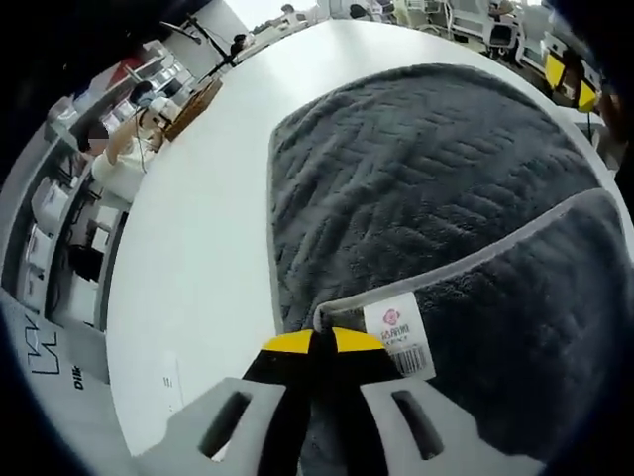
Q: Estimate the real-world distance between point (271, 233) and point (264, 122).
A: 0.212 meters
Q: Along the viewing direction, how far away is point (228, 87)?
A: 0.625 meters
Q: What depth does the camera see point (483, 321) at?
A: 0.080 meters
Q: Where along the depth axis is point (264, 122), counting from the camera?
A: 0.281 meters
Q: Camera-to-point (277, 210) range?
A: 0.177 meters
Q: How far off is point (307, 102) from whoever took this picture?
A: 0.255 meters
